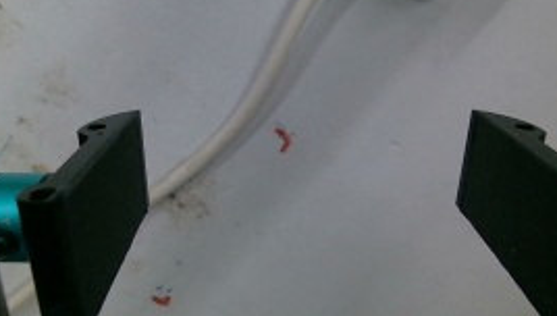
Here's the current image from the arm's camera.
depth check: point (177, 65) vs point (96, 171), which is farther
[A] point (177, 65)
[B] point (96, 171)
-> A
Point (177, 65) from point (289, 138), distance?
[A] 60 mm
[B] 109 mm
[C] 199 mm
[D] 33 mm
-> A
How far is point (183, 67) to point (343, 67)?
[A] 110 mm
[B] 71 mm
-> B
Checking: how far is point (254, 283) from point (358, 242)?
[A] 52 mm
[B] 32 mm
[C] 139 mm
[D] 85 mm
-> A
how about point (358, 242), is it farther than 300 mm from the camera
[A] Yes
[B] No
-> B
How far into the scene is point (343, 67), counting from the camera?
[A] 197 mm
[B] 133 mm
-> A
